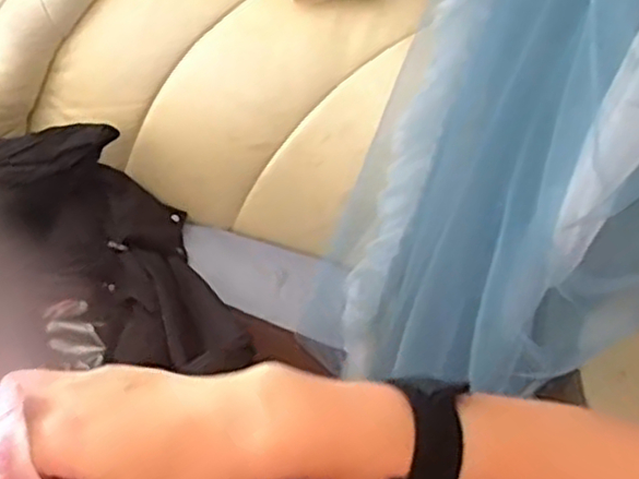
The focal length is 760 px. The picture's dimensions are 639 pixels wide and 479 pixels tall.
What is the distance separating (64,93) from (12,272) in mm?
274

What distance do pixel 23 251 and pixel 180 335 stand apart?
0.759ft

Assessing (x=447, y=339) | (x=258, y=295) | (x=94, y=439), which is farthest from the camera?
(x=258, y=295)

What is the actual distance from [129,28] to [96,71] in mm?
79

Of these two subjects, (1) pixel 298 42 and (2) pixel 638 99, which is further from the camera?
(1) pixel 298 42

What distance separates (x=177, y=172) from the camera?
41.27 inches

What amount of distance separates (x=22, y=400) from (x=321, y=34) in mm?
760

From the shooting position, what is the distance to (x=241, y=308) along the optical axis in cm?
103.3

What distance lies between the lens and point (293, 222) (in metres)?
1.11

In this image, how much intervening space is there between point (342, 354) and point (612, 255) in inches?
17.15

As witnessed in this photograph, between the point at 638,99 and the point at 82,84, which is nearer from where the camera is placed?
the point at 638,99

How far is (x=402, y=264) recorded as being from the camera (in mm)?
917

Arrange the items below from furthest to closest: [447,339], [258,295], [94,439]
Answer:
[258,295] → [447,339] → [94,439]

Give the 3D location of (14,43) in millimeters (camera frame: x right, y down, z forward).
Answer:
(-412, -267, 970)

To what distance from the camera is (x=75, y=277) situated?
96.9cm

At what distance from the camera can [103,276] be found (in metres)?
0.98

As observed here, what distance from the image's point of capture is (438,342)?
862 millimetres

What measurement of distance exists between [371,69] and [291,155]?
0.16 metres

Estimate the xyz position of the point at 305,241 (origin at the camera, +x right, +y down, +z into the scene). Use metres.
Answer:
(-0.023, 0.002, 1.123)

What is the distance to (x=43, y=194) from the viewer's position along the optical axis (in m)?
0.96

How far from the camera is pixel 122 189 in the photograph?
1062 mm

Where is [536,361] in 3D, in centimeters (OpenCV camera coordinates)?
(20.0, 11.4, 76.2)

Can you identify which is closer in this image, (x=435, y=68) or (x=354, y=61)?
(x=435, y=68)
